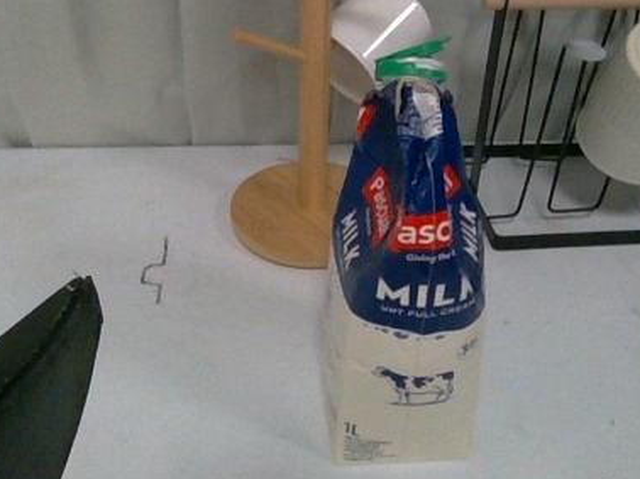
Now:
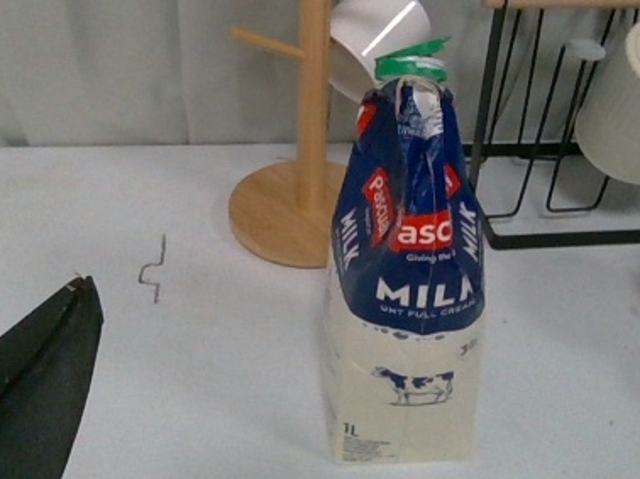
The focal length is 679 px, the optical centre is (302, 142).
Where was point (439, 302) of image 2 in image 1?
[439, 301]
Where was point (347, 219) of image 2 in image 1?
[348, 219]
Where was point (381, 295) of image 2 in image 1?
[382, 295]
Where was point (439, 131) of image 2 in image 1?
[438, 131]
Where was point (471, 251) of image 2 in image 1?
[471, 251]
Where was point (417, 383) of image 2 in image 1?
[417, 382]
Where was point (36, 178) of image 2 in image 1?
[39, 179]
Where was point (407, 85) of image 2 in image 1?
[406, 86]
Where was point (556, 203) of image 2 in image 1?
[557, 204]
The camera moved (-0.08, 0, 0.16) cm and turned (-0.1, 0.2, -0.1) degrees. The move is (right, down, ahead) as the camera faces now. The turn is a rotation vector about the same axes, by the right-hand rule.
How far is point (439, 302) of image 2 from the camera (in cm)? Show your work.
Same point in image 1: (439, 301)
Lens distortion: small
Without the rotation = (439, 301) rotated by (0.1, -0.2, 0.1) degrees = (436, 300)
Disparity in x = 436 − 439 = -3 px, too small to triangulate
Estimated depth ≈ 27.1 cm
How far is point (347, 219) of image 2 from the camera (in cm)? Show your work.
Same point in image 1: (348, 219)
Lens distortion: small
Without the rotation = (348, 219) rotated by (0.1, -0.2, 0.1) degrees = (345, 218)
Disparity in x = 345 − 347 = -2 px, too small to triangulate
Estimated depth ≈ 30.5 cm
